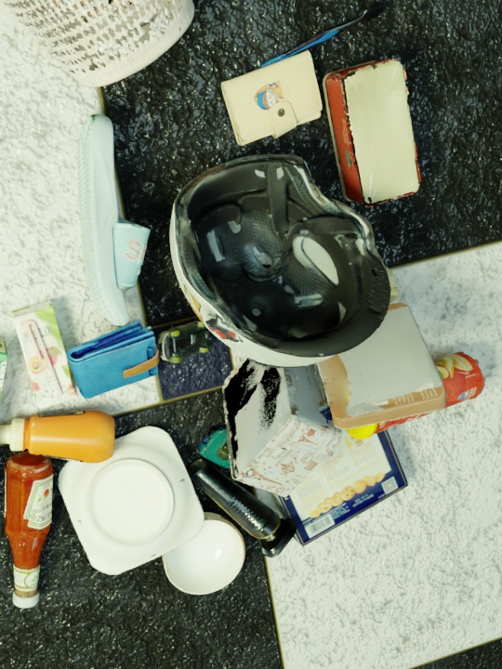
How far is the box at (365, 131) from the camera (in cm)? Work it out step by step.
Edge pixels: (362, 63), (386, 201)
Physical span parallel to the image plane ~ 17.3 cm
Apparent span = sqrt((386 - 362)**2 + (201 - 63)**2) = 140 px
Focal length ~ 850 px
Depth = focal length * physical span / apparent span = 850 * 17.3 / 140 = 105.0 cm
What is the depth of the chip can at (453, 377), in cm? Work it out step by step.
Edge pixels: (346, 430), (484, 379)
Physical span parallel to the image plane ~ 19.7 cm
Apparent span = sqrt((484 - 346)**2 + (430 - 379)**2) = 147 px
Depth = focal length * physical span / apparent span = 850 * 19.7 / 147 = 113.9 cm
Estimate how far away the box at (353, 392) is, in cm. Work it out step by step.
Edge pixels: (228, 437), (436, 366)
Physical span parallel to the image plane ~ 26.8 cm
Apparent span = sqrt((436 - 228)**2 + (437 - 366)**2) = 220 px
Depth = focal length * physical span / apparent span = 850 * 26.8 / 220 = 103.5 cm
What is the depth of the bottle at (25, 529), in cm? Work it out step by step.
Edge pixels: (30, 453), (26, 608)
Physical span parallel to the image plane ~ 19.9 cm
Apparent span = sqrt((30 - 26)**2 + (608 - 453)**2) = 155 px
Depth = focal length * physical span / apparent span = 850 * 19.9 / 155 = 109.1 cm
